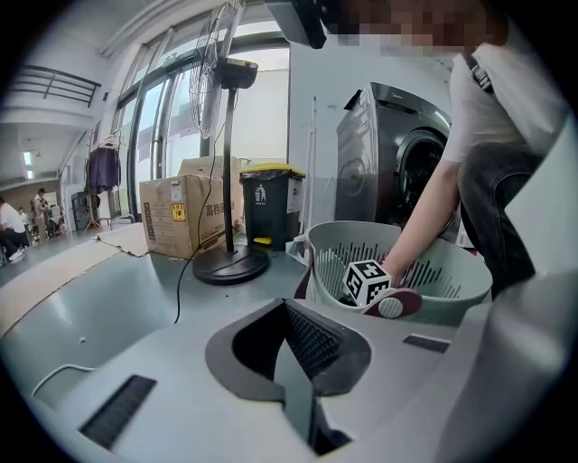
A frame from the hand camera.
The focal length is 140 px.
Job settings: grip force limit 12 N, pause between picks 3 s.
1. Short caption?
Reaching into a laundry basket
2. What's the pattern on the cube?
Black and white marker-like shapes
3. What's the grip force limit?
The grip force limit is 12 N.
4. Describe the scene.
A person reaches into a pale green basket in front of a dark front-loading washing machine. Nearby are a black bin with a yellow lid, cardboard boxes and a standing fan. The bright room has large windows, and more people are visible in the background.
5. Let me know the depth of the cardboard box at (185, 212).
Roughly 61.1cm.
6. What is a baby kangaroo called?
A joey
